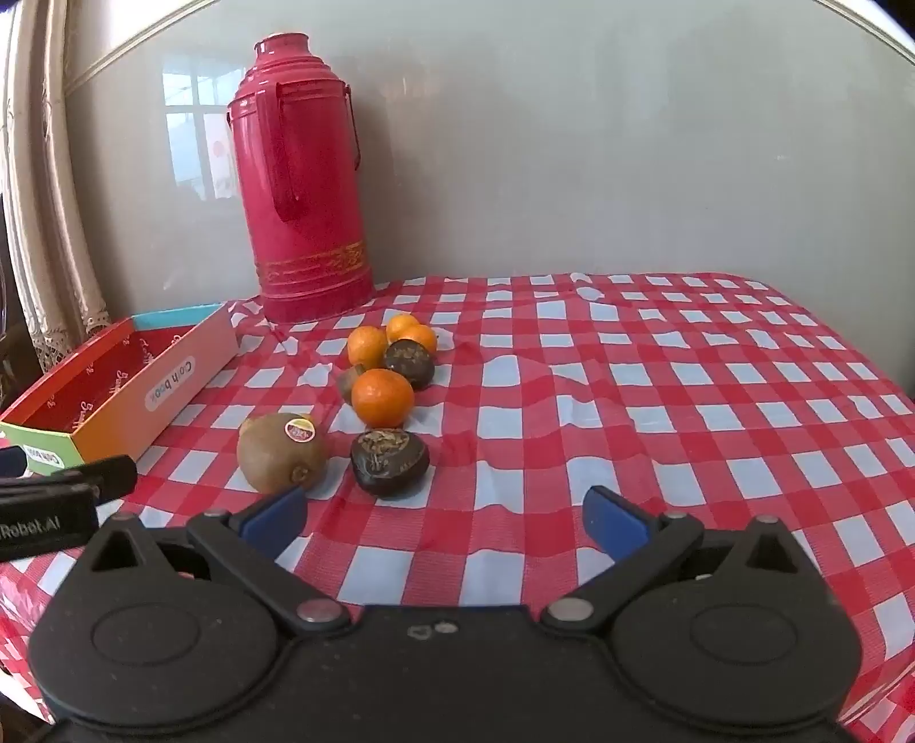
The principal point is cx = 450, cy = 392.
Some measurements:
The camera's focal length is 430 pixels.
> Measured from the camera, what are the coordinates of the brown kiwi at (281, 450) along x right, y down, z forward? Please use millimeters.
(-89, 33, 217)
